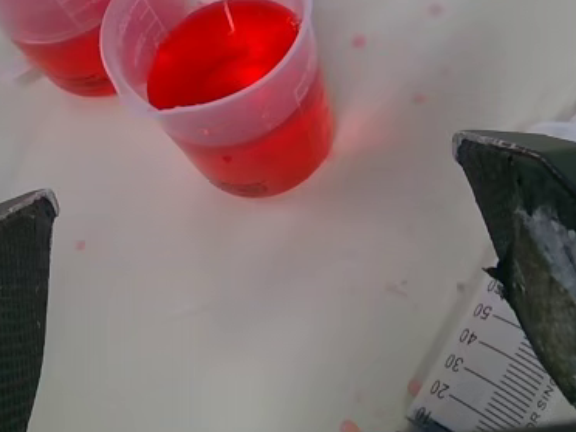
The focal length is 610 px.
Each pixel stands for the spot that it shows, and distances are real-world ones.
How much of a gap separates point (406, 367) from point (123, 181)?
0.14 metres

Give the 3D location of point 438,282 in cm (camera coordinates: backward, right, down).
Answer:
(-24.0, 5.5, 2.4)

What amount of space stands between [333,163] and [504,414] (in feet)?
0.36

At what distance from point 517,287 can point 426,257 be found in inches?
6.13

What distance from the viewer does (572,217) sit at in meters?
0.07

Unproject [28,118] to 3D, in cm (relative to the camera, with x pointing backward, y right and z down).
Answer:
(-30.5, -13.6, -5.1)

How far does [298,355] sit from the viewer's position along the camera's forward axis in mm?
239

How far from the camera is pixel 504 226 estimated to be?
0.300ft

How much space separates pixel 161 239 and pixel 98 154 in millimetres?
59

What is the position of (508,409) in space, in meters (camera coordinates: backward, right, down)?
(-0.219, 0.071, 0.063)

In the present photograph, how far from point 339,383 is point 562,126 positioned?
127 millimetres

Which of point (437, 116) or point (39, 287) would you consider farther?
point (437, 116)

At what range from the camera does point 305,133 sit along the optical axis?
0.757ft

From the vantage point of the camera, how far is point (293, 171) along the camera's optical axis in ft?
0.80

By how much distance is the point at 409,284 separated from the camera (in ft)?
0.79

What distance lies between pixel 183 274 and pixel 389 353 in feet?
0.28

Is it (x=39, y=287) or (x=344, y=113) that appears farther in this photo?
(x=344, y=113)

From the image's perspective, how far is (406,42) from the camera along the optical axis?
27.6 centimetres

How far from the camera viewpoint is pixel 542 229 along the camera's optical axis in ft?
0.27

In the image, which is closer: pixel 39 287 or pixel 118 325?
pixel 39 287

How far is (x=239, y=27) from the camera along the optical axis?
227mm
